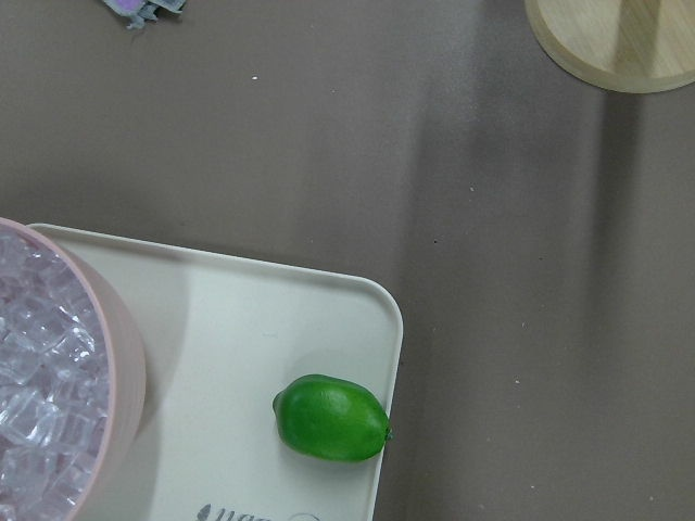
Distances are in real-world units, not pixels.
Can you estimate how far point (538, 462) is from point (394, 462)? 9.0 centimetres
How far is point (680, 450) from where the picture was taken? 30.6 centimetres
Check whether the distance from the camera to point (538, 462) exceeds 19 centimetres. Yes
